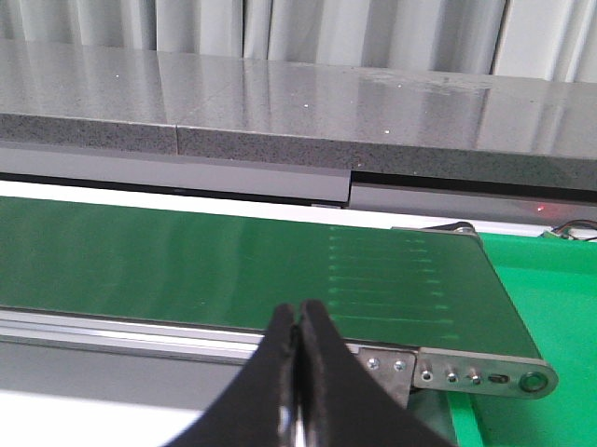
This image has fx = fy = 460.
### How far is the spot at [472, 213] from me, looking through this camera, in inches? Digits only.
23.7

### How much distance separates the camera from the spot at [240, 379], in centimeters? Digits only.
7.9

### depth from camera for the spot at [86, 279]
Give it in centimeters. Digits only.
31.9

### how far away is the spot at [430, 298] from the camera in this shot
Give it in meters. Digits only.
0.320

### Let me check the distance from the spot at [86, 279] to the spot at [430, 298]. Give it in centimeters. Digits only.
23.8

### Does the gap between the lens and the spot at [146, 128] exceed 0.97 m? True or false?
false

